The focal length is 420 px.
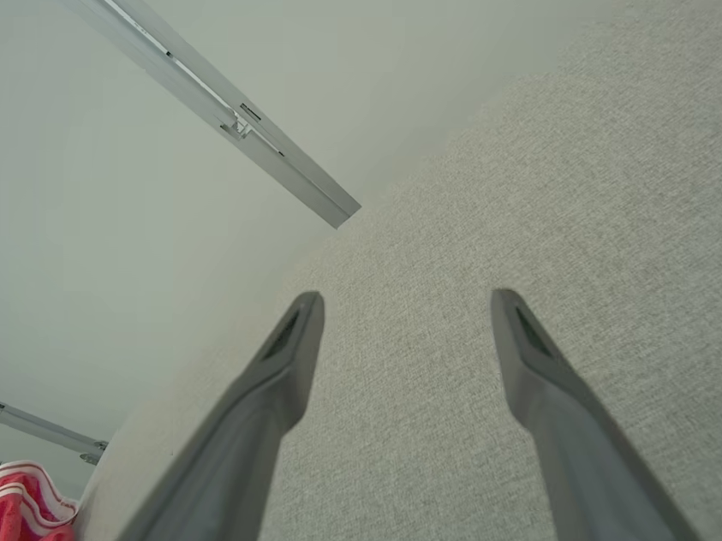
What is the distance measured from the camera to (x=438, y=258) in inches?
10.85

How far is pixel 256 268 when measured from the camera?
34.16 inches

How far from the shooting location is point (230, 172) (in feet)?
2.446

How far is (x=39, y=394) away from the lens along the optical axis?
1.085 metres

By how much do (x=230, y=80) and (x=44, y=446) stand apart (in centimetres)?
110.3

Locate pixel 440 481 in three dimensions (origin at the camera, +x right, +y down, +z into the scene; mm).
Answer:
(36, 94, 186)

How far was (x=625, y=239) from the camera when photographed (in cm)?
18.6

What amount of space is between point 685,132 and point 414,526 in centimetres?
22.8

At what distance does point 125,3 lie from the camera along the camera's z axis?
1.950 ft

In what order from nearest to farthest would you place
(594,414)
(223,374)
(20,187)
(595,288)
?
(594,414) < (595,288) < (223,374) < (20,187)

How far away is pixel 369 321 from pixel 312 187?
51.5cm

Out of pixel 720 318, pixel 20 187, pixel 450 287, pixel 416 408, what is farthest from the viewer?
pixel 20 187

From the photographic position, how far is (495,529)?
0.522 ft

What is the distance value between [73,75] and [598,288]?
0.779m

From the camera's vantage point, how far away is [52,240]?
2.708 feet

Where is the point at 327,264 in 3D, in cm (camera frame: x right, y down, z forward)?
(-3.1, -0.5, 40.7)

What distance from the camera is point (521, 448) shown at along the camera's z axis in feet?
0.552

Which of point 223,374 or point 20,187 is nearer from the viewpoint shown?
point 223,374

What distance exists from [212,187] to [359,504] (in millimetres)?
662

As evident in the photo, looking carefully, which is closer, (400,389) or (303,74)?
(400,389)

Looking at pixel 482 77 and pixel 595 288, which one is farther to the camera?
pixel 482 77

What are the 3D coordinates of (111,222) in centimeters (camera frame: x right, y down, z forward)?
(-45.5, -8.7, 80.3)

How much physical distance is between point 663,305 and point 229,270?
80.6cm
